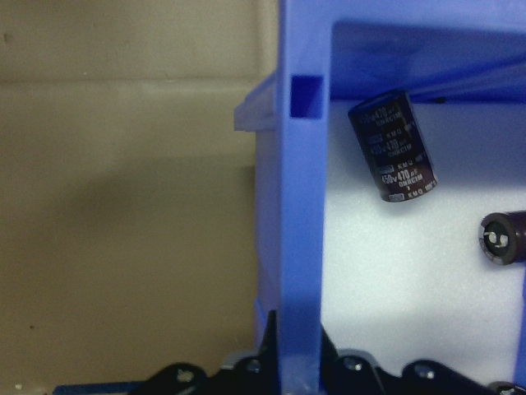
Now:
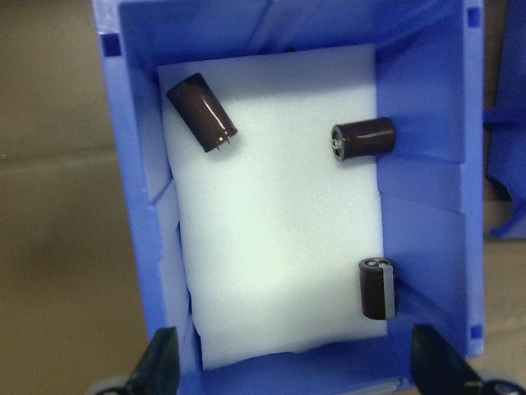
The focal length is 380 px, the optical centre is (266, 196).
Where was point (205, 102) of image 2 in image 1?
moved
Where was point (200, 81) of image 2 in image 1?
moved
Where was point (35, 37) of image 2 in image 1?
out of view
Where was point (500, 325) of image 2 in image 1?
out of view
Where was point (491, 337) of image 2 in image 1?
out of view
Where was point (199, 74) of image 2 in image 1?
moved
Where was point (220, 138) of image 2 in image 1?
moved
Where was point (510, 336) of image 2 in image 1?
out of view
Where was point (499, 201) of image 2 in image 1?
out of view
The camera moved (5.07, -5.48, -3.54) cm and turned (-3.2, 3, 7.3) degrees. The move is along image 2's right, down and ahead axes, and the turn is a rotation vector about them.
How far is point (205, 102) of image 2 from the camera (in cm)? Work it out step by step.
Same point in image 1: it moved, so can't triangulate
Depth by eye ≈ 28.0 cm
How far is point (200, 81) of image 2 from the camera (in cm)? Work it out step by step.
Same point in image 1: it moved, so can't triangulate
Depth by eye ≈ 28.1 cm
